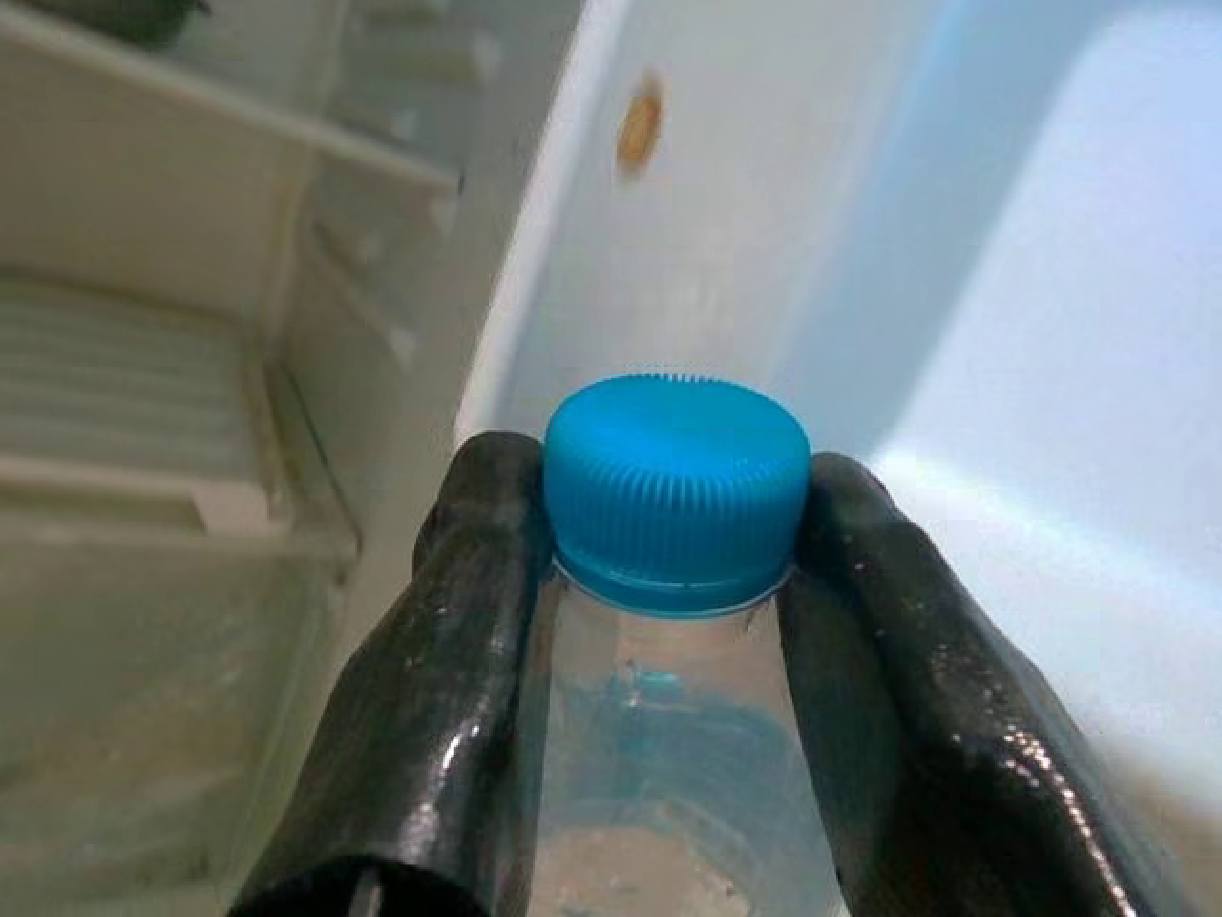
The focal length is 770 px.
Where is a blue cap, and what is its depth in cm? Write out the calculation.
Pixel: (673, 493)
Endpoints: (545, 495), (806, 495)
Size in the image = 806 − 545 = 261 px
True size ≈ 2.8 cm
Depth = focal length × true size / size in the image = 770 × 2.8 / 261 = 8.3 cm
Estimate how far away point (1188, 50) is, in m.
0.132
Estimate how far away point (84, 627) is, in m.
0.330
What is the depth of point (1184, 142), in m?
0.132
